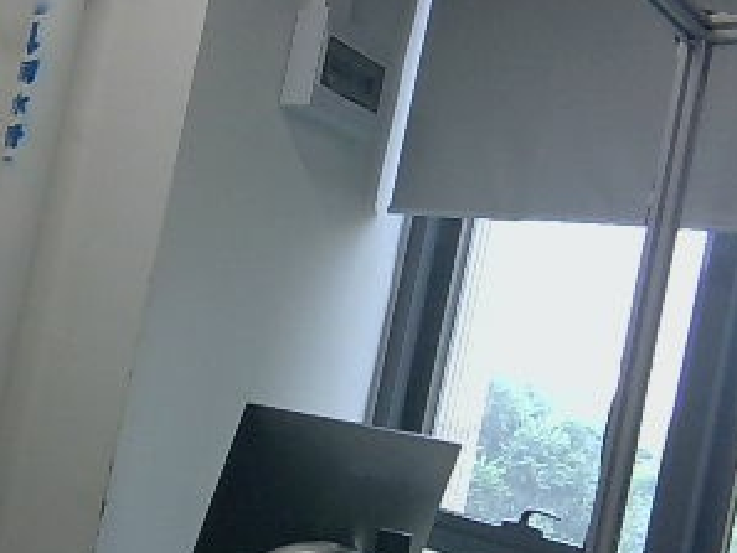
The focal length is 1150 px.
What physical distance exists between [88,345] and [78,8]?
2.633 feet

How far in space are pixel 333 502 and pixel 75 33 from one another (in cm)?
175.6

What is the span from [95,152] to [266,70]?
1.477 ft

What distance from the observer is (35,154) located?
267.2 cm

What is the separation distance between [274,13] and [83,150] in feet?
1.820

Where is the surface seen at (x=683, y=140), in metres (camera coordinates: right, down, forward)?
(0.385, -0.167, 1.495)

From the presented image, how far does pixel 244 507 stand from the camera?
3.816 feet

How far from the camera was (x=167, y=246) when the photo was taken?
2549 mm

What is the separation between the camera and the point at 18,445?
263.1cm

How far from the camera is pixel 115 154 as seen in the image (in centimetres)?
263.1

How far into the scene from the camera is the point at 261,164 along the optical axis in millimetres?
2782

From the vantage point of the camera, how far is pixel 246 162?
8.984 ft

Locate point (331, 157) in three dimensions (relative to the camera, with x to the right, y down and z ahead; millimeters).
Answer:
(-98, -306, 3007)

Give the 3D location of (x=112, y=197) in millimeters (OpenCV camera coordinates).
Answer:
(-584, -183, 2613)

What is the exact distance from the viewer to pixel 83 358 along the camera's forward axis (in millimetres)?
2573

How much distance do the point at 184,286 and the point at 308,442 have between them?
4.631 feet

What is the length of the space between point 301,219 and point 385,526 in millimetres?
1556

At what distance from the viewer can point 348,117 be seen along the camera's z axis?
2981 mm
